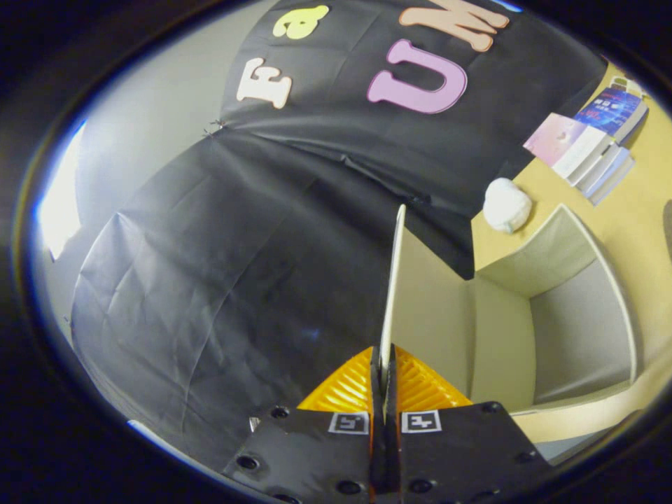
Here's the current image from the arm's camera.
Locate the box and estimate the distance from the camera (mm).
(565, 315), 214 mm
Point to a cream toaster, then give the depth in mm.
not in frame
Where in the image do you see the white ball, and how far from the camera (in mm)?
(507, 204), 431 mm
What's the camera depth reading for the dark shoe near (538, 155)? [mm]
not in view
